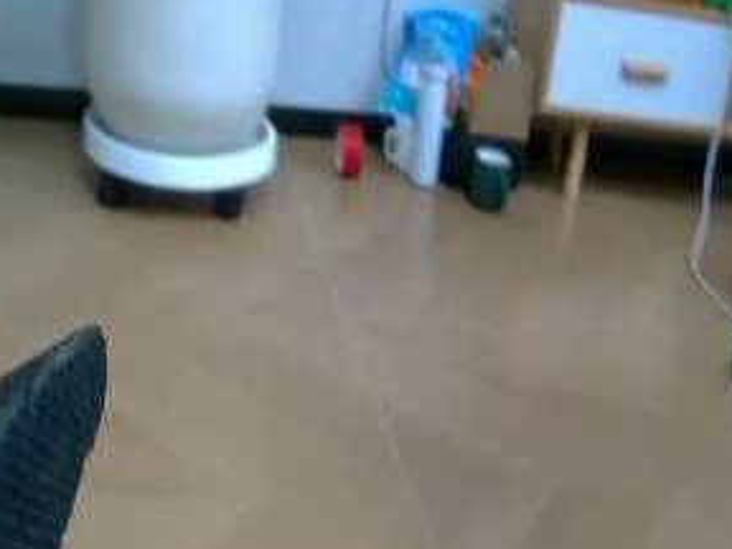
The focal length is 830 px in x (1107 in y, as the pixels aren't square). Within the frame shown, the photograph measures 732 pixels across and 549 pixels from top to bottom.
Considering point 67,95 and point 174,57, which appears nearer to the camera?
point 174,57

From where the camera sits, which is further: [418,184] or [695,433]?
[418,184]

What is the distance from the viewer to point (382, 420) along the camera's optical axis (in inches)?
45.76

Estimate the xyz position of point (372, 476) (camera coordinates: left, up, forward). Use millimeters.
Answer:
(-10, -197, 1060)

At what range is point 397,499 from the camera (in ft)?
3.373

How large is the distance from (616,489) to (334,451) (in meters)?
0.385

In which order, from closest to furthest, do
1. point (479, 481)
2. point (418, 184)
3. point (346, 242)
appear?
point (479, 481), point (346, 242), point (418, 184)

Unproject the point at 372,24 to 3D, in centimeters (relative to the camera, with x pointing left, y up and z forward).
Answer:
(-1.9, 46.2, 207.0)

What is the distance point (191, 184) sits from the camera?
155.9 centimetres

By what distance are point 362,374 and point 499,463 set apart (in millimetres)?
242

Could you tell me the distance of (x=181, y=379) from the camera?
117.5 centimetres

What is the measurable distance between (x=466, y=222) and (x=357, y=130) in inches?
12.18

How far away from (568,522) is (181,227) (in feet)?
2.881

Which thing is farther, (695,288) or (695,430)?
(695,288)

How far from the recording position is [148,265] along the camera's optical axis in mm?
1442

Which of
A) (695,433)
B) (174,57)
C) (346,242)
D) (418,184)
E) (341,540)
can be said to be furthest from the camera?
(418,184)

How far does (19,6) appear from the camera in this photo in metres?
1.898

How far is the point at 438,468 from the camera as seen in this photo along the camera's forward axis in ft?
3.559

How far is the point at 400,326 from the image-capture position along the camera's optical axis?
1.392 m

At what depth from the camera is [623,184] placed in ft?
7.112

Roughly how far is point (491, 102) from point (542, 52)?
147 mm

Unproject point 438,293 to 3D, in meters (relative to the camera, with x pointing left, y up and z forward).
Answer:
(-0.135, -0.028, 1.507)

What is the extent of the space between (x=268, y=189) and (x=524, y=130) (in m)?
0.608
